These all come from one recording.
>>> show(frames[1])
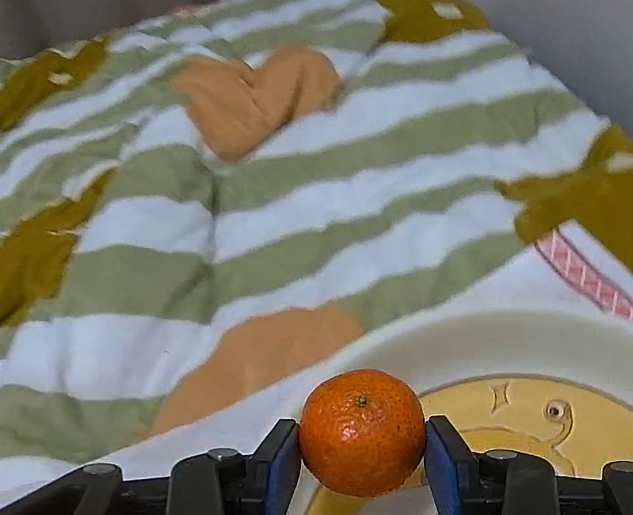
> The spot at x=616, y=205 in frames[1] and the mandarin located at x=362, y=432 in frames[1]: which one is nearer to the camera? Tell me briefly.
Going with the mandarin located at x=362, y=432 in frames[1].
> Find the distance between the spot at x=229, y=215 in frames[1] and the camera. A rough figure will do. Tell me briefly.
That's 610 mm.
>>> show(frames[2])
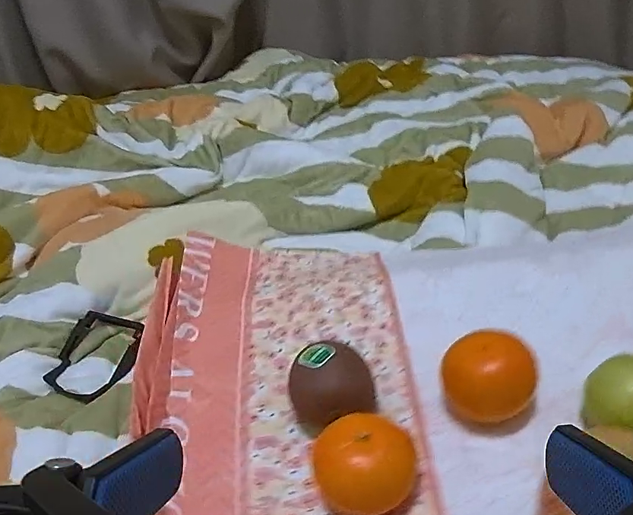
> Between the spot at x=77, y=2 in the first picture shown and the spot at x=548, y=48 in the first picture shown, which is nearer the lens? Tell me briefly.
the spot at x=548, y=48 in the first picture shown
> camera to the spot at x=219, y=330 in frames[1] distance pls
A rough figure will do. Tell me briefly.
The camera is 490 mm from the spot at x=219, y=330 in frames[1].
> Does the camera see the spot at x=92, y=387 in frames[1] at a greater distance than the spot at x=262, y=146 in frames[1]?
No.
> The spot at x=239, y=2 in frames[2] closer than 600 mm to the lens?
No.
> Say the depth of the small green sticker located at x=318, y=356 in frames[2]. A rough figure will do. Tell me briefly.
Roughly 337 mm.
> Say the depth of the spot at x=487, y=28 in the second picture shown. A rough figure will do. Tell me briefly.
About 1430 mm from the camera.
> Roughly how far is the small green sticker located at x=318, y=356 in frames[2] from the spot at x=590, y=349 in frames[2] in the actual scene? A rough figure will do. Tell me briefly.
Approximately 191 mm.
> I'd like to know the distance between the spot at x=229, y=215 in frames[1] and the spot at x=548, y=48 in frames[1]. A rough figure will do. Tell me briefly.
Looks like 679 mm.
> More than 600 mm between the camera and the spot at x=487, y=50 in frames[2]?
Yes.
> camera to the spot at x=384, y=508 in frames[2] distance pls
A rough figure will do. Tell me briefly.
Depth: 277 mm.
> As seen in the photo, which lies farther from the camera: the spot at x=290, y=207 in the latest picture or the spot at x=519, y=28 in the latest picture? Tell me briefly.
The spot at x=519, y=28 in the latest picture is further away.
